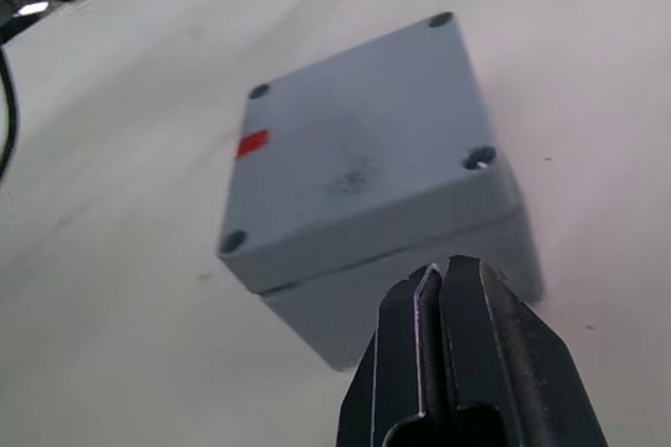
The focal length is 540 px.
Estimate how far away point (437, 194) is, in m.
0.117
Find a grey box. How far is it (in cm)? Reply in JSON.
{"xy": [371, 174], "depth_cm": 12.5}
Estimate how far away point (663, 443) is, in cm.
12.6
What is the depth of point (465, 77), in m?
0.137
